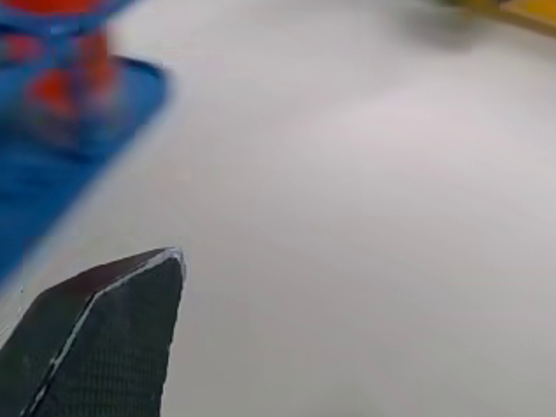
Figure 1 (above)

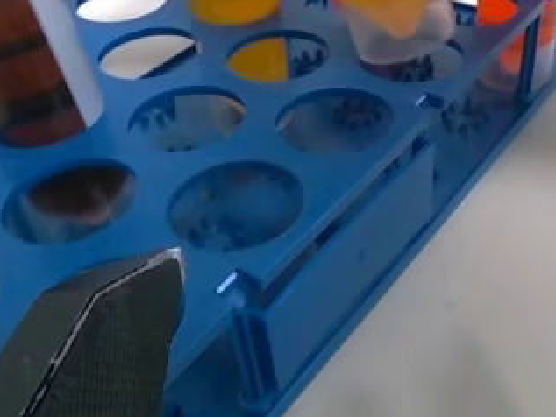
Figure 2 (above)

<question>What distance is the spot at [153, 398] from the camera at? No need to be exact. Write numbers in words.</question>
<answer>Nine centimetres.</answer>
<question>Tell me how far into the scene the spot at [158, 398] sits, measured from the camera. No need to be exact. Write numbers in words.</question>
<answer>Nine centimetres.</answer>
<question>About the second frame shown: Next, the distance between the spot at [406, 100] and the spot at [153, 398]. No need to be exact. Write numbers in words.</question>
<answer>Eleven centimetres.</answer>
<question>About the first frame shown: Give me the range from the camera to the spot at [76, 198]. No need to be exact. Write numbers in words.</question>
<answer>Twenty centimetres.</answer>
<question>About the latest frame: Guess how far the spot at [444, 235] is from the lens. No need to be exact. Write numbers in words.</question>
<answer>Twenty centimetres.</answer>
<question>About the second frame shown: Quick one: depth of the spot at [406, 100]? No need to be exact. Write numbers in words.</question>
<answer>Seventeen centimetres.</answer>
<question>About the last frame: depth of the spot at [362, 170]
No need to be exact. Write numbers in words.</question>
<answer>Fifteen centimetres.</answer>
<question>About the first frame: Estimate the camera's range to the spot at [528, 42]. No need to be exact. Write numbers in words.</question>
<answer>Twenty-eight centimetres.</answer>
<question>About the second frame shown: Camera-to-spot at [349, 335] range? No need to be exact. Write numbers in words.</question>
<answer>Seventeen centimetres.</answer>
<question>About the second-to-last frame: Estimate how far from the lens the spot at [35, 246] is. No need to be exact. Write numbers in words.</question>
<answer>Nineteen centimetres.</answer>
